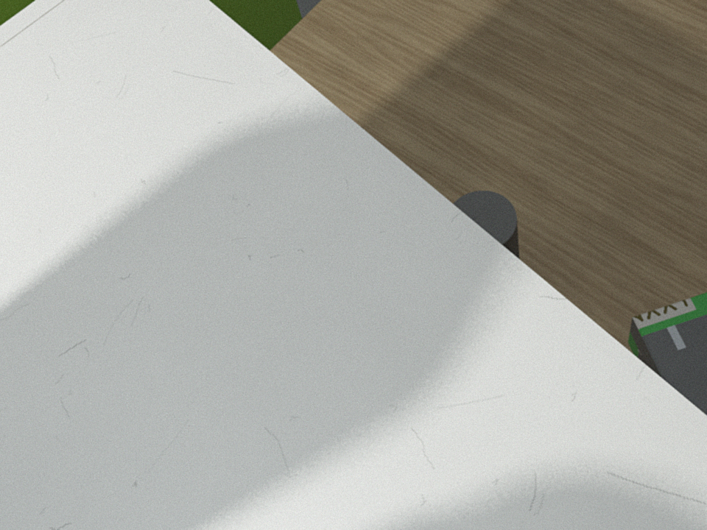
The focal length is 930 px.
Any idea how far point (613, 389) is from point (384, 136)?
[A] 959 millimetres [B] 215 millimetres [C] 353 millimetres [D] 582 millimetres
C

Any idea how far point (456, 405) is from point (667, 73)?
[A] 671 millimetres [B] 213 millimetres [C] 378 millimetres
C

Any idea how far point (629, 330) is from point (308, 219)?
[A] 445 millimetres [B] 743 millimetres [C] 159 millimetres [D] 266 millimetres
D

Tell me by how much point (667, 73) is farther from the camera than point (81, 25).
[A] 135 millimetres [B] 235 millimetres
B

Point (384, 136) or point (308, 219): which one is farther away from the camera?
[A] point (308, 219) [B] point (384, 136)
B

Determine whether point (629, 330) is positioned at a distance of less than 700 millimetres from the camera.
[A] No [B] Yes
B

